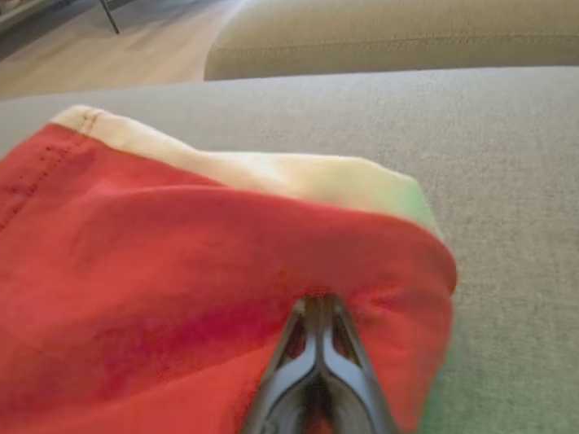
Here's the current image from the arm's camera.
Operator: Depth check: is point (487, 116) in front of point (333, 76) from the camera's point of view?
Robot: Yes
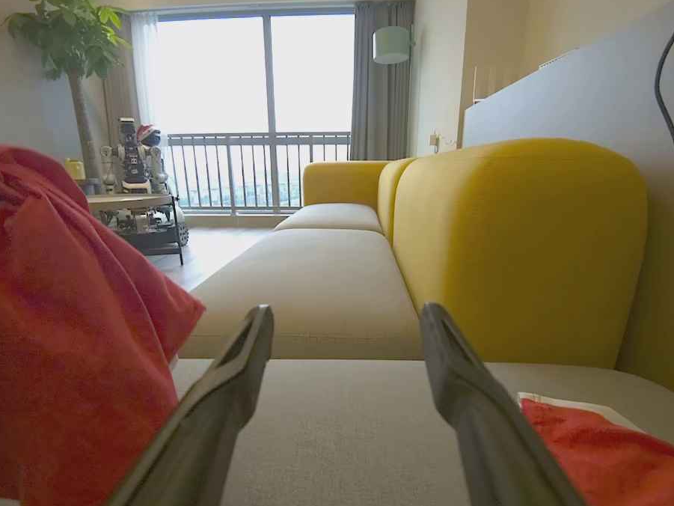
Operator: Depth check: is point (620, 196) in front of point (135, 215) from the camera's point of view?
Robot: Yes
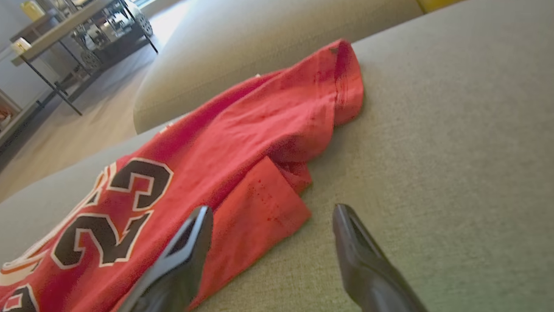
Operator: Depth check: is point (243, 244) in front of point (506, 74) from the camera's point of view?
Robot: Yes
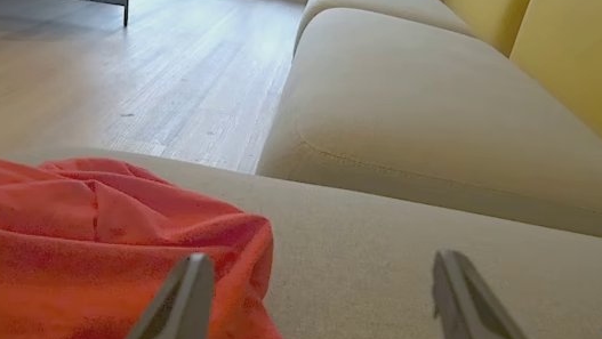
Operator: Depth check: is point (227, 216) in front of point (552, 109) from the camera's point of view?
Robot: Yes
